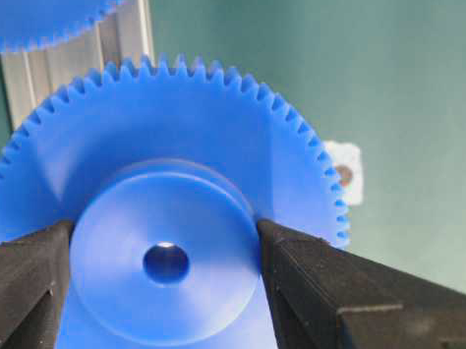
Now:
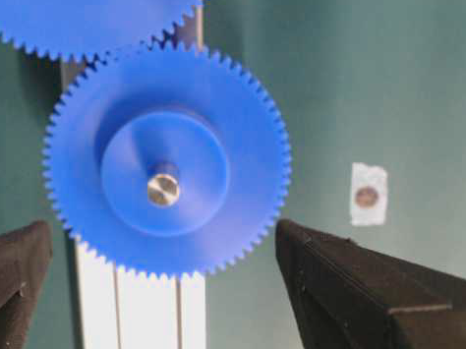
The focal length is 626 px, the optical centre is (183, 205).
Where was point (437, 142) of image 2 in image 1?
[411, 112]
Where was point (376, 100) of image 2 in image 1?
[341, 73]
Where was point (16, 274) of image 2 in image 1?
on the gripper
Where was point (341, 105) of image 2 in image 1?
[305, 81]
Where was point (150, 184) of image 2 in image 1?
moved
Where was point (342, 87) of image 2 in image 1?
[305, 62]
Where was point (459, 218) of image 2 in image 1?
[441, 191]
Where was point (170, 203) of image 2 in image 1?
moved
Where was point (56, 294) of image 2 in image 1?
hidden
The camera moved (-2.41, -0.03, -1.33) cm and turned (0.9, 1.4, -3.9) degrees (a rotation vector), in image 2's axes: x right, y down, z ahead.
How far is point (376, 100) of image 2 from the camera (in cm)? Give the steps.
Same point in image 1: (341, 73)
Lens distortion: small
With the camera's turn undone = (341, 73) rotated by (-0.9, -1.4, 3.9) degrees = (333, 94)
Shift in x = 333 - 376 = -43 px
Pixels from centre = 333 - 183 = 150 px
Depth = (focal length * move right - pixels from centre * move ahead) / shift = (626 * (-2.41) - 150 * (-1.33)) / (-43) = (-1508.66 - (-199.5)) / (-43) = -1309.16 / (-43) = 30.4 cm
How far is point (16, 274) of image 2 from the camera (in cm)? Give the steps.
Same point in image 1: it moves with the camera, so can't triangulate
Depth: about 13.8 cm
